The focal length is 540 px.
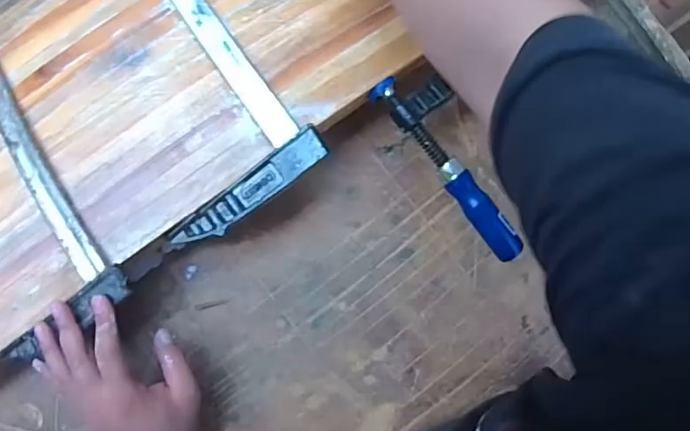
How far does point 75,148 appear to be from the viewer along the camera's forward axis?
423 millimetres

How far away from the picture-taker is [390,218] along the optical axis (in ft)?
1.779

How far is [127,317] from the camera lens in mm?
495

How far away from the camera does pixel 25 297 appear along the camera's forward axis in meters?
0.400

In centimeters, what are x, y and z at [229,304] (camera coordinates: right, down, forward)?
(-11.1, 8.7, 51.2)

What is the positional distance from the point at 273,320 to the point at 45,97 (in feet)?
0.989

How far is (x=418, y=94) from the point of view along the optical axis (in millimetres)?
479

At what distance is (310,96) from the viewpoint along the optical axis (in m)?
0.453

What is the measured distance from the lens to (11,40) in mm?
425

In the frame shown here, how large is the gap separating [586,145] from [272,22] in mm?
326

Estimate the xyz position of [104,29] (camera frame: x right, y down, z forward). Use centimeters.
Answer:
(-21.9, -16.8, 43.7)

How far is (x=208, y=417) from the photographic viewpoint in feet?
1.641

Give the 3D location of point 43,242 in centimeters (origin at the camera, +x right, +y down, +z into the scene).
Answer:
(-25.4, 2.7, 40.7)

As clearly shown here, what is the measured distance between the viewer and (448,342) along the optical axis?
1.768 feet
